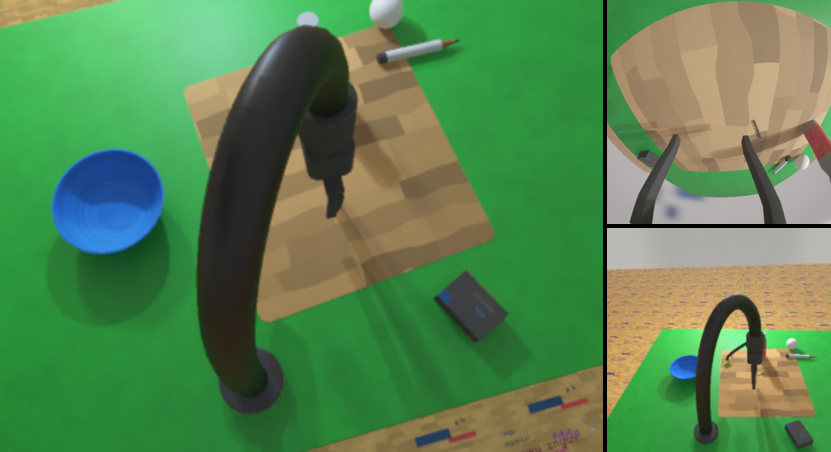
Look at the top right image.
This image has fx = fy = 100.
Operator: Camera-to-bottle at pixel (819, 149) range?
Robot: Looks like 4.3 inches.
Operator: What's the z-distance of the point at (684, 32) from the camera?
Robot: Roughly 3.2 inches.
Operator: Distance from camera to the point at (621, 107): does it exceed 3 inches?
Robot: yes
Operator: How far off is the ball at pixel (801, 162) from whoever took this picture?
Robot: About 8.6 inches.
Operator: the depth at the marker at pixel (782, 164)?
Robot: Maybe 9.8 inches.
